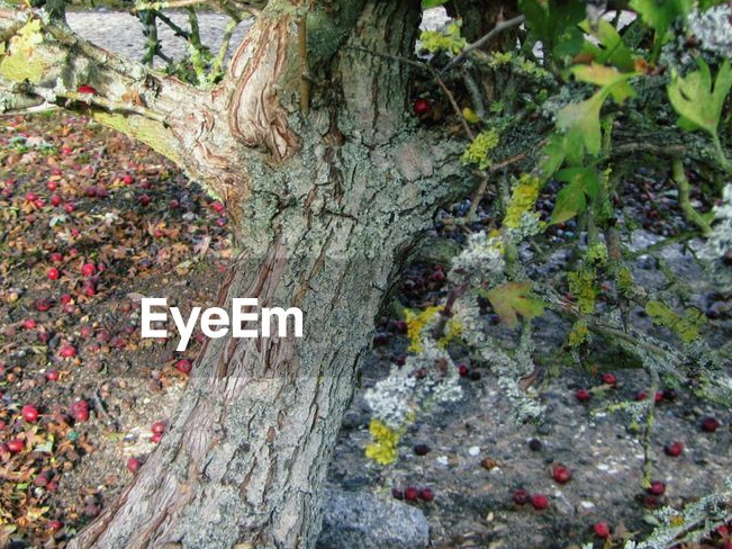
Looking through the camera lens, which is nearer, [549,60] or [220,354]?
[549,60]

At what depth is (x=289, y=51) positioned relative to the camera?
9.22 feet

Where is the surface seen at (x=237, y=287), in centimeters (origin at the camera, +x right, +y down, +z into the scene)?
(-41, 4, 296)

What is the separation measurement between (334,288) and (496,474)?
113 cm

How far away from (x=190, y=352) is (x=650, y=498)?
205 centimetres

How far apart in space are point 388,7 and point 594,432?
1.90 meters

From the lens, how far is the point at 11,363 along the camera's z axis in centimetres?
412

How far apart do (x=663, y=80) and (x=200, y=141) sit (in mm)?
1560

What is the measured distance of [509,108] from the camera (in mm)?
2692

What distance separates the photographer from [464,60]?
2.48 m

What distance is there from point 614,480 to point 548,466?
25 cm

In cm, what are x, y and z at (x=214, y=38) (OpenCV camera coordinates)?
(-131, -201, 801)

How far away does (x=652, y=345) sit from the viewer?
288 centimetres

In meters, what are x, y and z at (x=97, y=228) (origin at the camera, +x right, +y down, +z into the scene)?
(-1.49, -0.25, 5.11)

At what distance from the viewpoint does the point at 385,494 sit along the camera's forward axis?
321 cm

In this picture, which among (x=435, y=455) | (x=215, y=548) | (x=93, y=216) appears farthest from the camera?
(x=93, y=216)

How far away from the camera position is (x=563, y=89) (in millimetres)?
2091

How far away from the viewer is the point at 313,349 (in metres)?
2.88

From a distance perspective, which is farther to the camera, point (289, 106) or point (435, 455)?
point (435, 455)

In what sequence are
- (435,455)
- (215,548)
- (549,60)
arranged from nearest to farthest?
(549,60) → (215,548) → (435,455)

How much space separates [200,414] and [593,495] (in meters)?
1.55

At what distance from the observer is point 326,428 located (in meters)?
2.83
